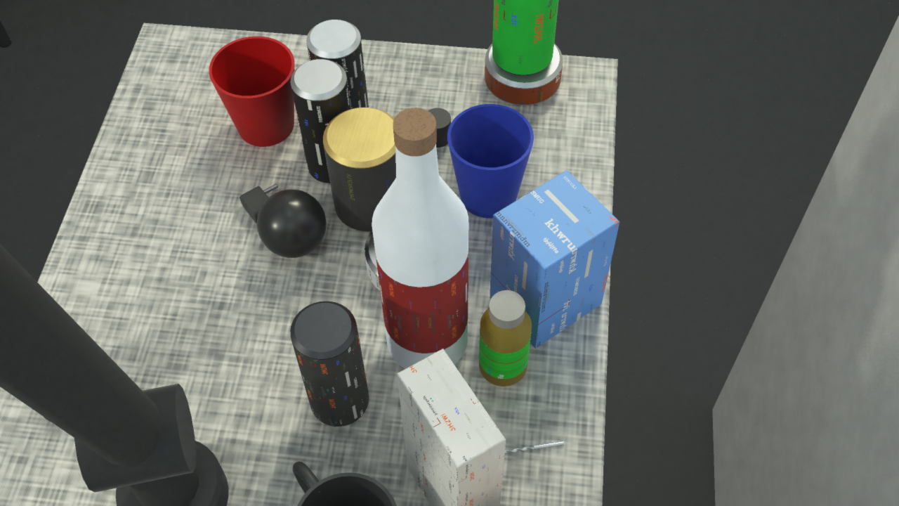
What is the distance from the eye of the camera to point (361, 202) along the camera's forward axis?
3.187ft

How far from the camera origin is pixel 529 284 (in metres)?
0.870

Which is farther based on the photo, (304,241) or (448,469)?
(304,241)

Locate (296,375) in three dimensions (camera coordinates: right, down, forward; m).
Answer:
(-0.141, 0.112, 0.927)

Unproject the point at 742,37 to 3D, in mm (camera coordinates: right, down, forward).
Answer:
(694, -510, 2396)

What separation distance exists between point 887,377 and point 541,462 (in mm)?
379

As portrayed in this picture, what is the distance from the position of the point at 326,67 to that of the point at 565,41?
1.523 meters

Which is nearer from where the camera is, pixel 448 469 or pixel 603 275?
pixel 448 469

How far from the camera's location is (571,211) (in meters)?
0.859

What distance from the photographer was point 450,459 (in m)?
0.696

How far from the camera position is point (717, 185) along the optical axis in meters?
2.149

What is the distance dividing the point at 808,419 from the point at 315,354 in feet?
2.396

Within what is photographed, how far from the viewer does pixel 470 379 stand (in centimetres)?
92.3

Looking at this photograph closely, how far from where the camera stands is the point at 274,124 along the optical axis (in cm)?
104.9

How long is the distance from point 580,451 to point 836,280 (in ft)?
1.589

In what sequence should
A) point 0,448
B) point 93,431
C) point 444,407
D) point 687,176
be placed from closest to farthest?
point 93,431 → point 444,407 → point 0,448 → point 687,176

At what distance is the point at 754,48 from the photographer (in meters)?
2.374

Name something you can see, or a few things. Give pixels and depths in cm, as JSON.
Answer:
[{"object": "box", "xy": [449, 436], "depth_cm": 69.9}, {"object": "can", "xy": [331, 362], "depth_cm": 79.7}]
